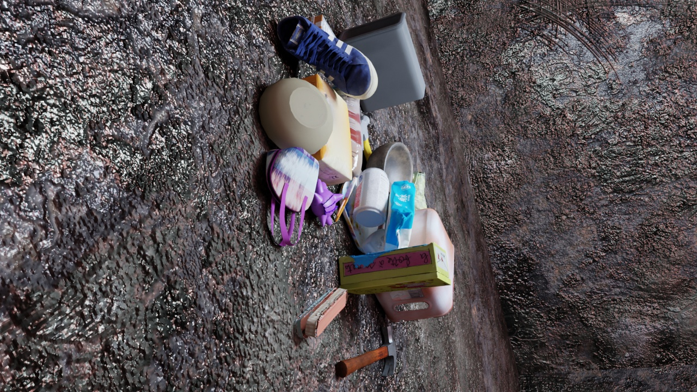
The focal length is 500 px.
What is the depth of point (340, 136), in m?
1.020
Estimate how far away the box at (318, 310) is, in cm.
94.9
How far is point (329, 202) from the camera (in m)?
0.992
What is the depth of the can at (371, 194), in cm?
120.0
